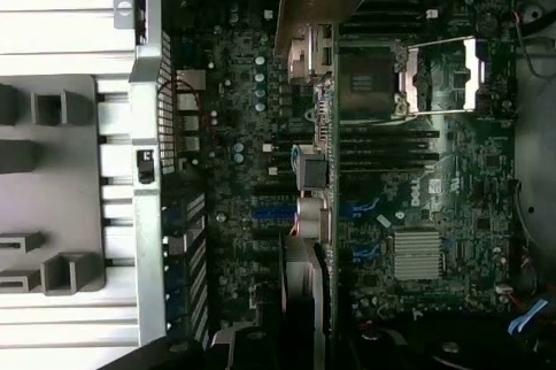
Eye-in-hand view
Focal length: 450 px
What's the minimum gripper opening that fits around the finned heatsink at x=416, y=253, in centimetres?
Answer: 4.2 cm
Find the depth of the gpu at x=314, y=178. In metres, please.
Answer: 0.143 m
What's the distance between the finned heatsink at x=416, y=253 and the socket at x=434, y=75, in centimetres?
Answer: 16.4 cm
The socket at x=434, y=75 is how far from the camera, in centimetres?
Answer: 41.0 cm
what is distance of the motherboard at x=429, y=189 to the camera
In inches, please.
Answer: 16.4 in
